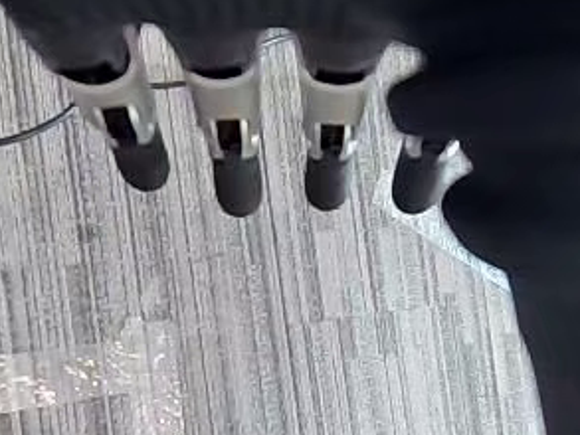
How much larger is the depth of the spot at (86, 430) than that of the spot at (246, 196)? around 45.2 cm
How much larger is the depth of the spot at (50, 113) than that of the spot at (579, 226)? around 63.8 cm
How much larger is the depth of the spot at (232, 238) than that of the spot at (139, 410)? around 11.6 cm
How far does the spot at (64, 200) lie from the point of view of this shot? around 68.3 cm
